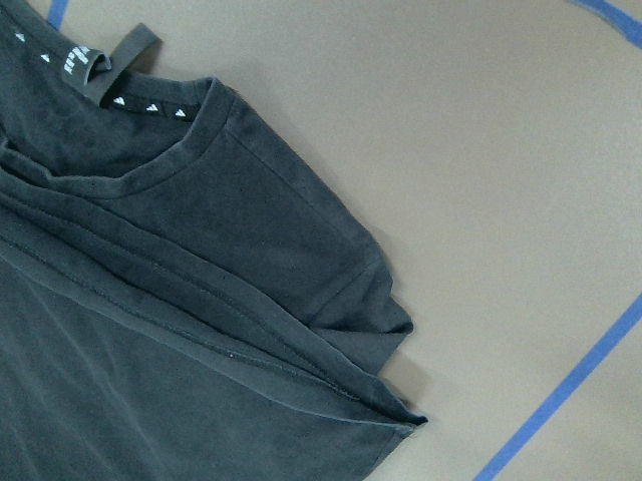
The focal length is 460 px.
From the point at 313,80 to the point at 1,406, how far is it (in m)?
0.364

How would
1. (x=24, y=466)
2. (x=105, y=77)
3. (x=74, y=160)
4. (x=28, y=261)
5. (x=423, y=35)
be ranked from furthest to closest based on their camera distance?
1. (x=24, y=466)
2. (x=28, y=261)
3. (x=74, y=160)
4. (x=105, y=77)
5. (x=423, y=35)

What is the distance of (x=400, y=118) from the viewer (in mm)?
271

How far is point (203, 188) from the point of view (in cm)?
30.0

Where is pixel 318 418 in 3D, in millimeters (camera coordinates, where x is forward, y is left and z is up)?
(323, 3, -125)

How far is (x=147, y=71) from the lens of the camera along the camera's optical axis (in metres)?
0.288

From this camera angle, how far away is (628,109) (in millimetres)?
251

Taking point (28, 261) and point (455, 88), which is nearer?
point (455, 88)

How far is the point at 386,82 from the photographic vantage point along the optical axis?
26.7cm

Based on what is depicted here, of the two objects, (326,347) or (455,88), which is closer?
(455,88)

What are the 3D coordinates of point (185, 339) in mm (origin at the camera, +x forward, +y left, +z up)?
(325, 96, -70)

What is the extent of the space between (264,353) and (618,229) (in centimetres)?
23.3

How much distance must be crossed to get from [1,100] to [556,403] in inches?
15.82

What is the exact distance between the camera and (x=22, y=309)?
35.1cm

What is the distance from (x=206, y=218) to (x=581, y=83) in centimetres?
23.5

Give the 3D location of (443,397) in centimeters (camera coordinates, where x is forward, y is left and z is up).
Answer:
(31.3, -8.2, -10.7)

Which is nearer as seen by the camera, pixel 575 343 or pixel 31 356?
pixel 575 343

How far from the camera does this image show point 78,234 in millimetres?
324

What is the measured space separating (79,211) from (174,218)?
6.9cm

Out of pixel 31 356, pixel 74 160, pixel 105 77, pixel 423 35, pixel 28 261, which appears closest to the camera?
pixel 423 35

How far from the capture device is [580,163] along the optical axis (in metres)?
0.262

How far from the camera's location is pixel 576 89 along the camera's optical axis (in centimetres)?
25.2

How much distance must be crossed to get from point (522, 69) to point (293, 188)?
0.480 ft
